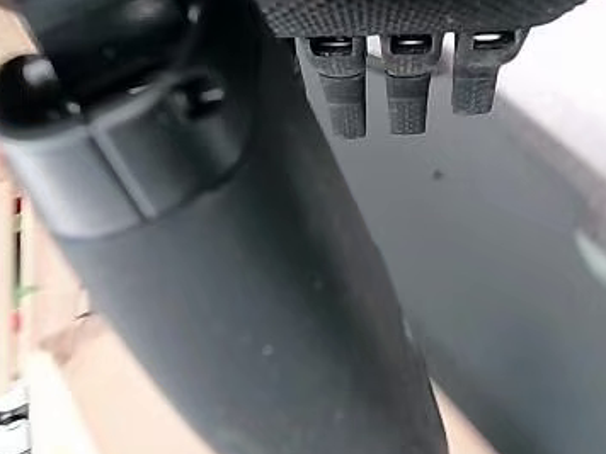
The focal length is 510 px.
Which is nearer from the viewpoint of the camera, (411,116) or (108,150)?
(108,150)

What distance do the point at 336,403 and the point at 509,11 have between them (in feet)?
0.20

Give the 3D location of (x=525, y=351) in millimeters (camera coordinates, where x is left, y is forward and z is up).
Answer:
(-153, 351, -85)

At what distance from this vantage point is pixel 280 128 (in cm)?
6.0

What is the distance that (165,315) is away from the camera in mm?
62

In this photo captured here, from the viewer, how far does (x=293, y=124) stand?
0.204ft

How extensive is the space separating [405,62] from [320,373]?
9.7 centimetres

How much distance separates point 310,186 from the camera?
0.06 metres

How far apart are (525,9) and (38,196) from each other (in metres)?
0.07

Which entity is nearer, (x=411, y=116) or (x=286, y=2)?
(x=286, y=2)

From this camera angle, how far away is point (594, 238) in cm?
46.9

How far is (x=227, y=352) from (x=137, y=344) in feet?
0.04

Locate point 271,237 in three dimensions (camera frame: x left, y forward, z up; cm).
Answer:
(0.4, 6.0, -0.1)

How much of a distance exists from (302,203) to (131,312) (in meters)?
0.02

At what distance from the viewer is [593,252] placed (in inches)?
17.80

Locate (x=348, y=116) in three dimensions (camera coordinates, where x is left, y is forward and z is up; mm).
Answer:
(-15, 166, 37)

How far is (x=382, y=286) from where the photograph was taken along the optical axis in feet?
0.25

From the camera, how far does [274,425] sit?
71 mm

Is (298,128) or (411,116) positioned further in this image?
(411,116)

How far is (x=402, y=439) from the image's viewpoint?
3.14 inches

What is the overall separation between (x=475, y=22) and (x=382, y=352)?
0.173 ft
